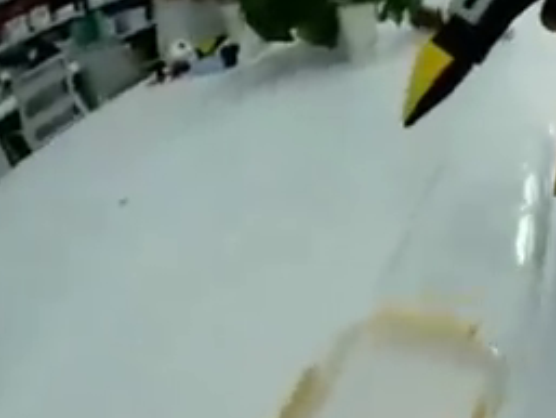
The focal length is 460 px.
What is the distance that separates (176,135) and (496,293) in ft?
1.873

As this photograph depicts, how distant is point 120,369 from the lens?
31.5 cm

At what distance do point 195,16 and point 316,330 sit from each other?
1.543m

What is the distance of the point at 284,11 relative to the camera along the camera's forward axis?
84.5 centimetres

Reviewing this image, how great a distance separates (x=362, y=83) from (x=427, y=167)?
324mm

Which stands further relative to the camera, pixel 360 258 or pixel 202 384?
pixel 360 258

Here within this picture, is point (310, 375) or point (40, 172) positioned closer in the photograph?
point (310, 375)

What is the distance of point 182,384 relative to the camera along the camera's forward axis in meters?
0.287

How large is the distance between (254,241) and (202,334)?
0.108 m

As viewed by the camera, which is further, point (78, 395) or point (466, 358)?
point (78, 395)

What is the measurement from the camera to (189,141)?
26.72 inches

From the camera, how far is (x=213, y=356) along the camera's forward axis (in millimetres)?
302

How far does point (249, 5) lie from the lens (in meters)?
0.804

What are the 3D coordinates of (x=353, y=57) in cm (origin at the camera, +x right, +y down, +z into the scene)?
(13.4, -29.7, 84.9)

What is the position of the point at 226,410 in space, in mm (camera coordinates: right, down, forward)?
(-35, 120, 260)

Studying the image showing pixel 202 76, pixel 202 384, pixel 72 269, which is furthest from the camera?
pixel 202 76

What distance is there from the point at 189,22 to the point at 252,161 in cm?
124.9

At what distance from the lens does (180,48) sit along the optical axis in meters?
1.196

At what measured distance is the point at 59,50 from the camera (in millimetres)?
4294

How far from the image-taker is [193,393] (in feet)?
0.913

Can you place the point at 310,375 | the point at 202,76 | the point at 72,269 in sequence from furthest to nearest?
the point at 202,76 > the point at 72,269 > the point at 310,375

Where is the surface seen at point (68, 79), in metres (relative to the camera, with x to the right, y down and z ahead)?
(-1.409, -0.912, 2.763)

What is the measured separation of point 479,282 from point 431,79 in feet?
0.489
